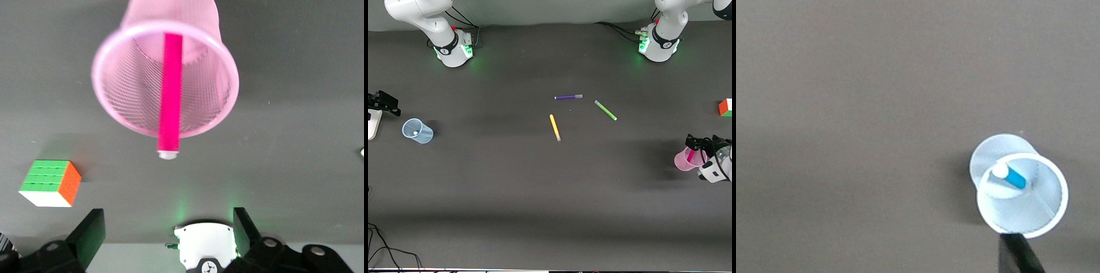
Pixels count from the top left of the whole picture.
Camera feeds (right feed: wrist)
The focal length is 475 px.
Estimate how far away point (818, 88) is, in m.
0.57
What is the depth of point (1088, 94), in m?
0.55
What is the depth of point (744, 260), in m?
0.61
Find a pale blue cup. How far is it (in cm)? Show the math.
Position in the image: (1038, 209)
Edge pixels: (975, 148), (1054, 227)
Size in the image = √((1054 - 975)² + (227 - 148)²) = 112 px
Actual size ≈ 12.6 cm
Distance = focal length × actual size / size in the image = 475 × 12.6 / 112 = 53.4 cm
